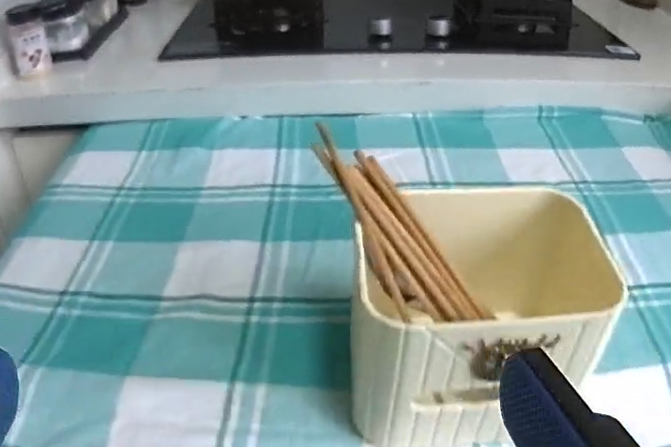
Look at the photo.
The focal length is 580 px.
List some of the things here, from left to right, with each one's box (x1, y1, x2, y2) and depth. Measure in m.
- spice jar: [5, 5, 52, 78], 0.791 m
- wooden chopstick: [313, 146, 409, 322], 0.353 m
- wooden chopstick: [344, 167, 472, 321], 0.353 m
- wooden chopstick: [355, 165, 473, 320], 0.357 m

